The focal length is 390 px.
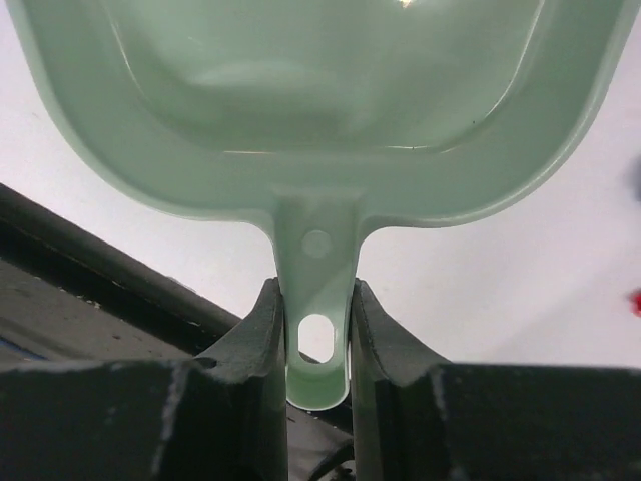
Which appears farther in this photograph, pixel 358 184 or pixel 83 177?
pixel 83 177

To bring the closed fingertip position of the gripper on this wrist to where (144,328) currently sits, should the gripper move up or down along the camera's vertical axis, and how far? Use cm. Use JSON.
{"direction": "down", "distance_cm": 3.4}

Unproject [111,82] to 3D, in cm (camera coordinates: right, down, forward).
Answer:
(-6.5, -4.9, 11.8)

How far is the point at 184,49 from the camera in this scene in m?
0.12

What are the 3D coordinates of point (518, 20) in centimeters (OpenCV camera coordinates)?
(6.2, -7.1, 12.3)

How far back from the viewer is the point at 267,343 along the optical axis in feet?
0.29

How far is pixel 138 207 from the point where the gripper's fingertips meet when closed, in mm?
110

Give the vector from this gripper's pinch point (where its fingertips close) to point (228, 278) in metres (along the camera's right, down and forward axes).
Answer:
(-0.052, 0.002, 0.068)

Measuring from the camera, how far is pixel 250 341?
0.09m

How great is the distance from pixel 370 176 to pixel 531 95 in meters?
0.06

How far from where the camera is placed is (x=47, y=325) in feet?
0.75

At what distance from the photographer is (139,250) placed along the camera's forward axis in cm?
20.9

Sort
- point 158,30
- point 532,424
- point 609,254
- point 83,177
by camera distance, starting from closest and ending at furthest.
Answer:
point 532,424, point 158,30, point 83,177, point 609,254

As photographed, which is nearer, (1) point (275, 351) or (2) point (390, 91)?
(1) point (275, 351)

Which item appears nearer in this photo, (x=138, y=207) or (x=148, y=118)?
(x=148, y=118)

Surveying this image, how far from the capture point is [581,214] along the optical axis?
0.649 feet

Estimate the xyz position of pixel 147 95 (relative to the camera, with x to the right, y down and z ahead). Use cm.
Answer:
(-5.7, -4.8, 12.6)

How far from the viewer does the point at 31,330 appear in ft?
0.76

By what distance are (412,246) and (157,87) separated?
139mm

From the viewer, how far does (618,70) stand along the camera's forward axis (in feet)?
0.54

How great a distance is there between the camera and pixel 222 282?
0.718 feet

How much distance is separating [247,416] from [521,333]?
221mm

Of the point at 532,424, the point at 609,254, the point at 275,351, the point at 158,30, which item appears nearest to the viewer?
the point at 532,424

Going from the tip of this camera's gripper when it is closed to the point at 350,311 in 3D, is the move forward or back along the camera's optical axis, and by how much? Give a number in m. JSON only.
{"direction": "back", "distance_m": 0.022}

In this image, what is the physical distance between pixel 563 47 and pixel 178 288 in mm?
208

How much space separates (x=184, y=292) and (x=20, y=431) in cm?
20.3

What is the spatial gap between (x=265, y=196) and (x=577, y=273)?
188 millimetres
